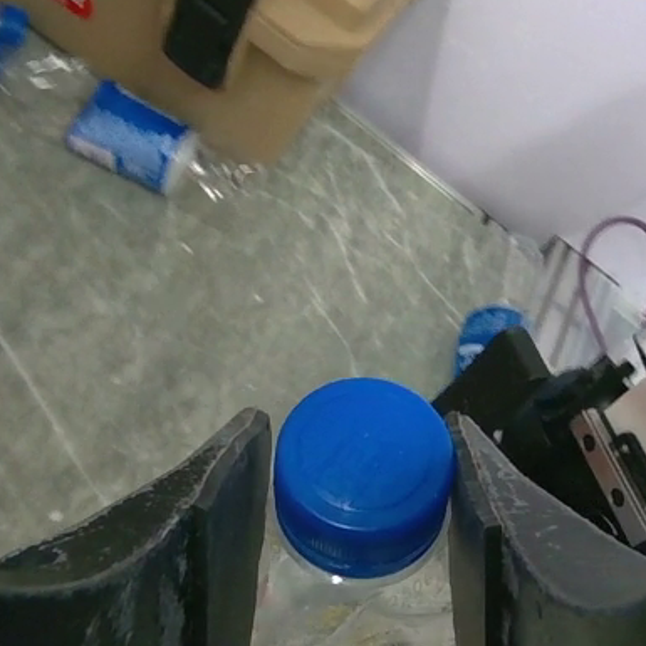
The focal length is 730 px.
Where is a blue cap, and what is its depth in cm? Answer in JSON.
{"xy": [364, 462], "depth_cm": 12.0}
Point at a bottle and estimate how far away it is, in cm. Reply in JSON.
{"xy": [74, 106], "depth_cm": 56.8}
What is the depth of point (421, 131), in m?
0.787
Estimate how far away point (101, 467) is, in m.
0.457
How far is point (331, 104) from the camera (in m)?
0.734
